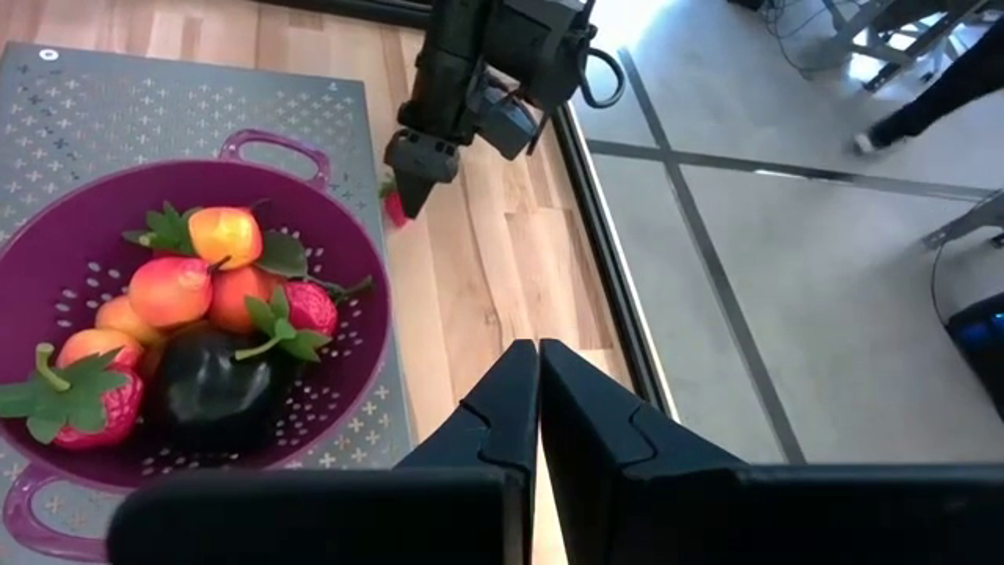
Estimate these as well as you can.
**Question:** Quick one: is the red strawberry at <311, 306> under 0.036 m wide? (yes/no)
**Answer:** yes

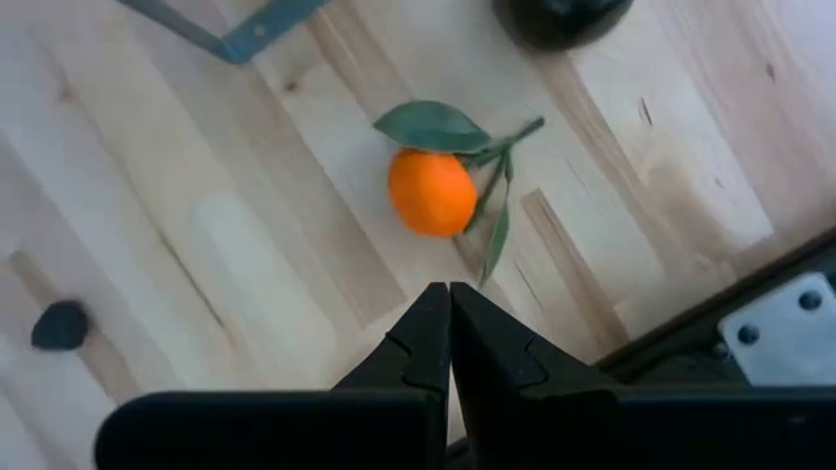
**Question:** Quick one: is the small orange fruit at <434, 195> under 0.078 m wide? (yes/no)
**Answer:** yes

